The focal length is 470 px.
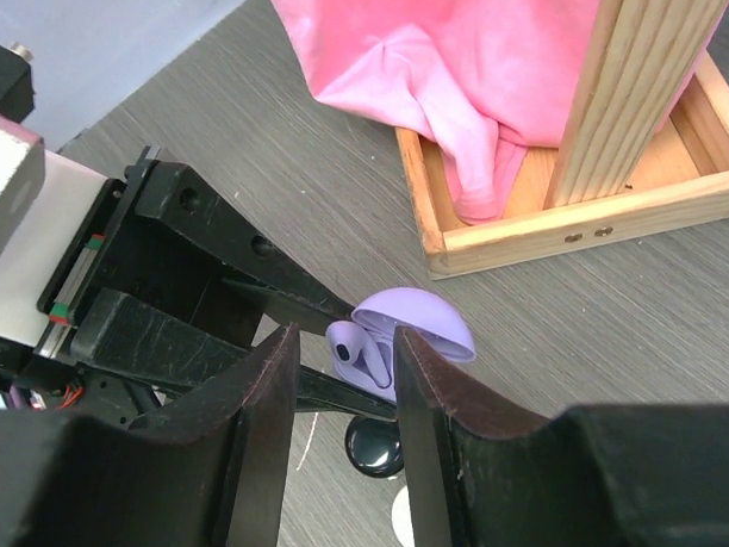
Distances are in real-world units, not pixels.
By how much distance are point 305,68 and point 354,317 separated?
277 millimetres

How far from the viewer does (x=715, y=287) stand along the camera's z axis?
1.112 feet

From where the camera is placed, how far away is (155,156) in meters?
0.159

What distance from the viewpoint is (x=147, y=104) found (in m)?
0.532

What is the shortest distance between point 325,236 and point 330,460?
18.7cm

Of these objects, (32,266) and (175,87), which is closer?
(32,266)

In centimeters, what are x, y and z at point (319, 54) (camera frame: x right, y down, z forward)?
(-3.5, -17.3, 36.9)

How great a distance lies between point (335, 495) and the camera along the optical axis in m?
0.337

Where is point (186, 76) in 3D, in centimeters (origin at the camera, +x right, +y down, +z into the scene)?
(-20.6, -22.7, 53.5)

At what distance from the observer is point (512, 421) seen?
0.241 ft

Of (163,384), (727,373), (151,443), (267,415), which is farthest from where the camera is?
(727,373)

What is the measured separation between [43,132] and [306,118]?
0.335 m

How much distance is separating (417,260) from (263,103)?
0.816ft

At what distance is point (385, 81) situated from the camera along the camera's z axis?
15.37 inches

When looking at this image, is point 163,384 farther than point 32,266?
Yes

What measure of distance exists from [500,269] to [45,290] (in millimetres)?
313

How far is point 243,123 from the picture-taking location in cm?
49.0

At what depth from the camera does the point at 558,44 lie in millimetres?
339

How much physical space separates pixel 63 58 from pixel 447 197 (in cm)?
45.7

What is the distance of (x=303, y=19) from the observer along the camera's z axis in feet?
1.121

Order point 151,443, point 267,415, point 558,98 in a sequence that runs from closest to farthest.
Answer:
point 151,443 < point 267,415 < point 558,98

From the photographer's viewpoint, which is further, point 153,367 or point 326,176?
point 326,176

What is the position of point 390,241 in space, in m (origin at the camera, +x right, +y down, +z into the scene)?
(0.022, -0.028, 0.404)
